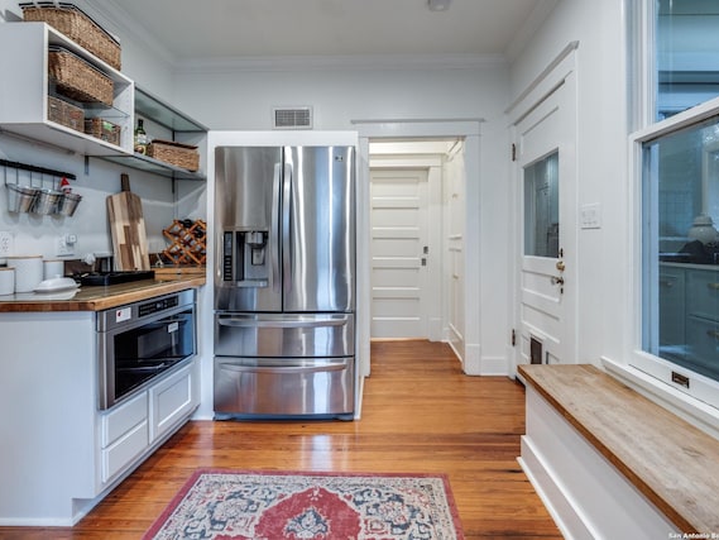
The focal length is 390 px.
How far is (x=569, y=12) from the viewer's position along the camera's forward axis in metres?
2.23

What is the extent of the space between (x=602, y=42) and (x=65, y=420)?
295cm

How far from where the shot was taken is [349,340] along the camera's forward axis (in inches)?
98.0

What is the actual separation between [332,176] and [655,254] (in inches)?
67.2

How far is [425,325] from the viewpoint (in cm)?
475

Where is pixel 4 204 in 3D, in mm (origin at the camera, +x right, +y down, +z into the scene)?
(-1701, -315, 1938)

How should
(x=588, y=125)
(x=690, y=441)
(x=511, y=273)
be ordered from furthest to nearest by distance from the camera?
(x=511, y=273)
(x=588, y=125)
(x=690, y=441)

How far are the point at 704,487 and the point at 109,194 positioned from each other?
10.6 ft

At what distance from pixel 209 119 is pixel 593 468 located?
11.9ft

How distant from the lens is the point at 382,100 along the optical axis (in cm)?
335

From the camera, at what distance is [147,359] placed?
2.00 metres

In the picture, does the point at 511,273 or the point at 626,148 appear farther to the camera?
the point at 511,273

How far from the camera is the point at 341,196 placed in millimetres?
2431

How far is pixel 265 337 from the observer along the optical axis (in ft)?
8.13

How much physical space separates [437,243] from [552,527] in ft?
11.1

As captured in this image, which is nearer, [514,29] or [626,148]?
[626,148]

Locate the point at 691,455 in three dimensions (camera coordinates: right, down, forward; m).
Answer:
(0.96, 0.53, 1.09)

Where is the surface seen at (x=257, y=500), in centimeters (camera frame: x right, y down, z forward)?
(-45, 102, 175)

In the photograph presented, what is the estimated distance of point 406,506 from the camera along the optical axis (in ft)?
5.53

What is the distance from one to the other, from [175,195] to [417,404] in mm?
2687

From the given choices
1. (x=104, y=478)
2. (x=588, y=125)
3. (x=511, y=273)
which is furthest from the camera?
(x=511, y=273)

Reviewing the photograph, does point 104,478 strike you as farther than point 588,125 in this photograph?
No

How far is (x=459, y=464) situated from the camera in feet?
6.54
